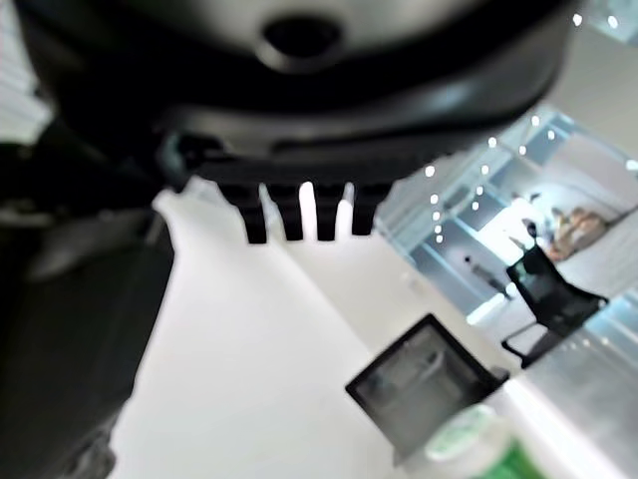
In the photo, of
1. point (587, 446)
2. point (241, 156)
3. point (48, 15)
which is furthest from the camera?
point (587, 446)

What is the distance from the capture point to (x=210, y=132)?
53 millimetres

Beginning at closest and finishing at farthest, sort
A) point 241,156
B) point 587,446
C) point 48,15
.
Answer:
point 48,15
point 241,156
point 587,446

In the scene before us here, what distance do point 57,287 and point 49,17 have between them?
0.043 m

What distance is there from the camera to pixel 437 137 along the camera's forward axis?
55mm

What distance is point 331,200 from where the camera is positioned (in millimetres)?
106

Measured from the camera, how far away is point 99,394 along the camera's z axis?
0.072 meters

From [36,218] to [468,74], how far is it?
0.250 ft

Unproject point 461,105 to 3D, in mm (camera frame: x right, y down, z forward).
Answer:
(24, -24, 50)

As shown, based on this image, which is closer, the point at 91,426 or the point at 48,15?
the point at 48,15

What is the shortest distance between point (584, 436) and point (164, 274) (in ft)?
1.002

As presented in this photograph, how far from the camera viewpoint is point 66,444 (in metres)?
0.069

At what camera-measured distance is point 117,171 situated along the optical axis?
0.062 m

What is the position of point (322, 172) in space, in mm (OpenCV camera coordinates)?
(1, -18, 70)

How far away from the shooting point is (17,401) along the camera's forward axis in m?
0.057

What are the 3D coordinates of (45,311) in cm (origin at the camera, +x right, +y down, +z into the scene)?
(-5.0, 1.1, 5.5)

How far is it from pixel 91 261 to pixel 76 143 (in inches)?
0.90

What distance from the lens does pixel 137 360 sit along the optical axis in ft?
0.258

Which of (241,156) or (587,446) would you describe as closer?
(241,156)

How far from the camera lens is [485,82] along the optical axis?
4.8 cm

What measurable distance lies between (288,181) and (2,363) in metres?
0.065

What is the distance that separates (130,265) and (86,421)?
0.133 feet

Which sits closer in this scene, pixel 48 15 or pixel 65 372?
pixel 48 15
